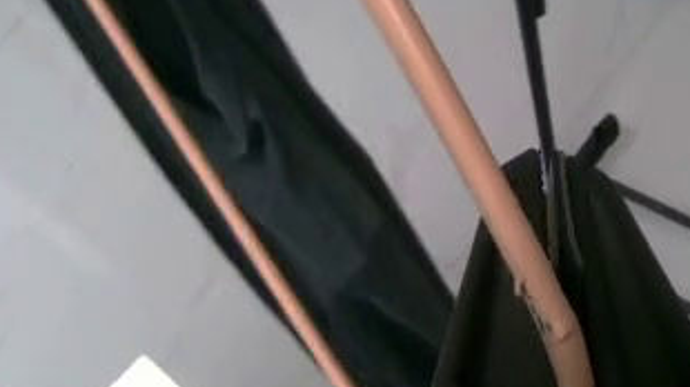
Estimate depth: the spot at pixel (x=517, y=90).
Close to 1.44 metres.

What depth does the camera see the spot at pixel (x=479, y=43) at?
Looks like 1.54 metres.

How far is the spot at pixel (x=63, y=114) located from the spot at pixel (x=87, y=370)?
They're about 0.65 metres apart.

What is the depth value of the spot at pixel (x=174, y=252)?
About 1.47 metres from the camera.

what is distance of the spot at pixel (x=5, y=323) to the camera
Looks like 1.50 metres.

